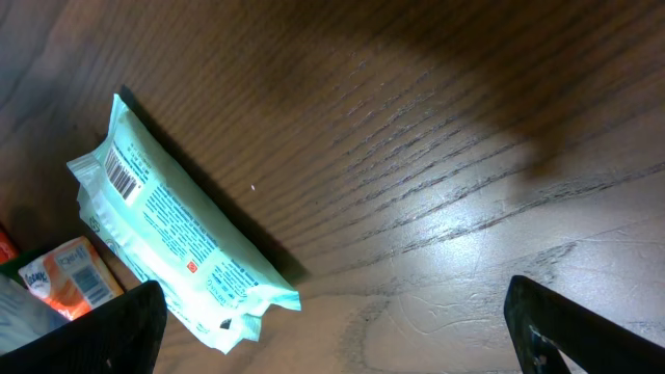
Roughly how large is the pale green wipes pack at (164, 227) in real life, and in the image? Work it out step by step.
True size ≈ 13.0 cm
Endpoints: (94, 151), (258, 330)
Size in the image = √((258 - 94)² + (330 - 151)²) = 243 px
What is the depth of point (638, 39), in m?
0.087
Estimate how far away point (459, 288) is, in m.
0.136
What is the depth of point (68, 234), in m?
0.245
